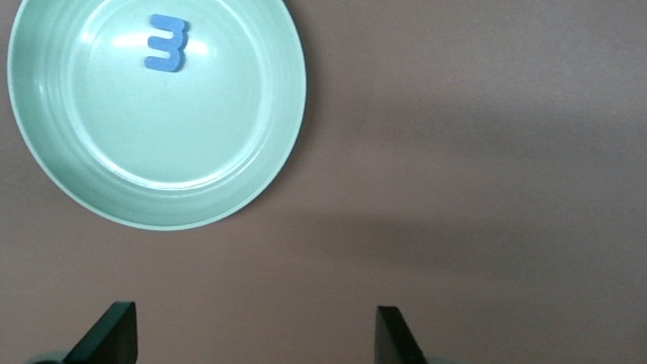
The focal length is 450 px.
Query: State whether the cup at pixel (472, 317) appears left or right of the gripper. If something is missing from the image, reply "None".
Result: None
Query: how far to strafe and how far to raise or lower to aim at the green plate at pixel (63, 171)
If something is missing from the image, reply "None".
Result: Left: 146 millimetres / up: 43 millimetres
